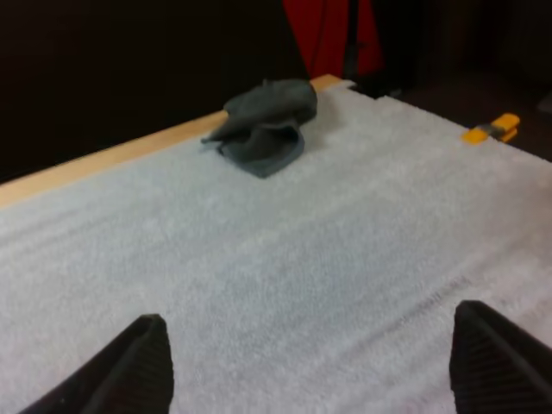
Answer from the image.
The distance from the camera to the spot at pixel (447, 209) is 25 inches.
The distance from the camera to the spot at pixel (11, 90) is 38 inches.
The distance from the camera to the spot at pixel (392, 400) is 17 inches.
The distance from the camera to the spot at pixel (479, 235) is 23 inches.
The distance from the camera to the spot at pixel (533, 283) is 21 inches.
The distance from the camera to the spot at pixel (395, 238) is 23 inches.
